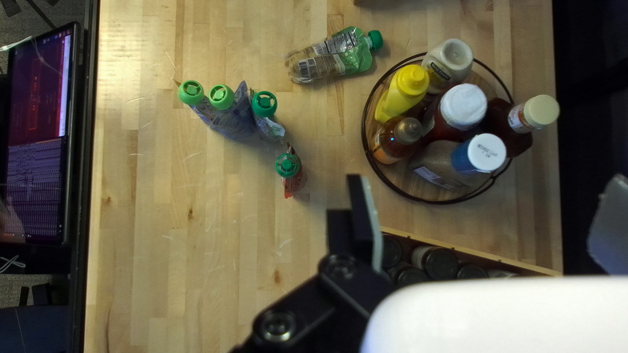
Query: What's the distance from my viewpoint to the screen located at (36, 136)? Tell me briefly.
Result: Close to 28.1 in.
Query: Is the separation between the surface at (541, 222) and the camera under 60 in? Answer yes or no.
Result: Yes
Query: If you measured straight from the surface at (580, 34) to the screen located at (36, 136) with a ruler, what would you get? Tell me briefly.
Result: 41.8 in
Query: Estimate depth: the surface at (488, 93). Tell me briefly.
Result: It's roughly 26.6 in from the lens.
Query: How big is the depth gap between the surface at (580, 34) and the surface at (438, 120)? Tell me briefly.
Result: Depth difference is 12.5 in.
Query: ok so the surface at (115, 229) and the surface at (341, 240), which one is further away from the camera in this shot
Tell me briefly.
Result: The surface at (115, 229) is farther.
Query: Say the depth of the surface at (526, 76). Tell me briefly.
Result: I'd say 27.5 in.
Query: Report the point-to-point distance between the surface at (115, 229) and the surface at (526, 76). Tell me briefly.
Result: Around 28.5 in.
